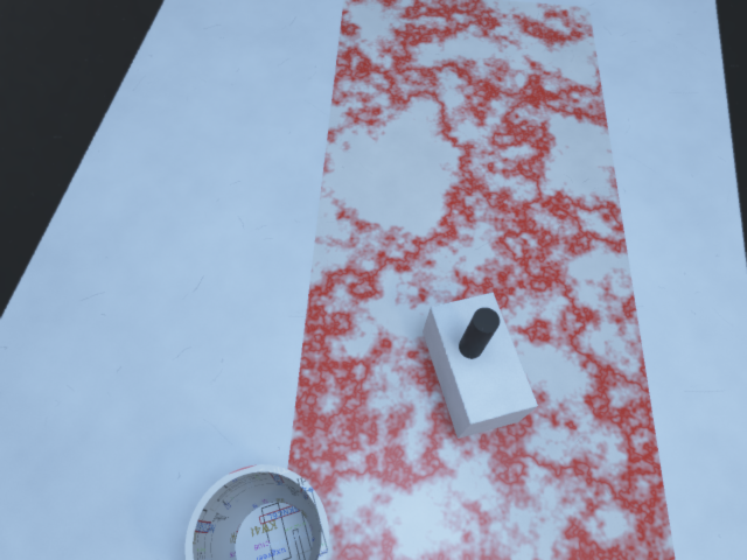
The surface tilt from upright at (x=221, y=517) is 7 deg.
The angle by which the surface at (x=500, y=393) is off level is 0 deg.
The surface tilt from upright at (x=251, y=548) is 90 deg.
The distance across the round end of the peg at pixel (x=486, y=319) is 0.014 m.
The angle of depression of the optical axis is 64 deg.
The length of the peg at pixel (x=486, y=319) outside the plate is 0.043 m.
